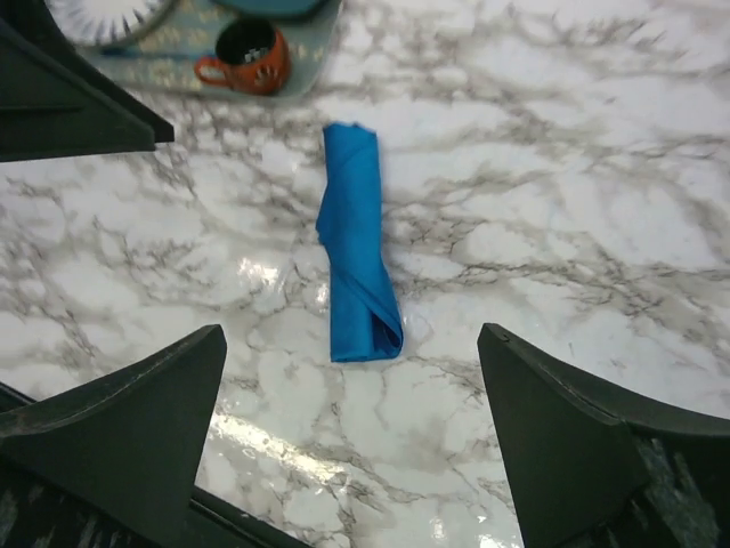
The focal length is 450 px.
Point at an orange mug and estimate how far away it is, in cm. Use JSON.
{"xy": [246, 45], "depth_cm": 53.7}
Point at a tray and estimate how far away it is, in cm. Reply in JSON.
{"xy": [157, 63], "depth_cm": 59.0}
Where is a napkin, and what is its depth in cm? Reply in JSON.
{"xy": [366, 331], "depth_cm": 41.5}
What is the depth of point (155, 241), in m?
0.528
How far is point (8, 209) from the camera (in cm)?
58.2
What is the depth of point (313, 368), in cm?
45.6
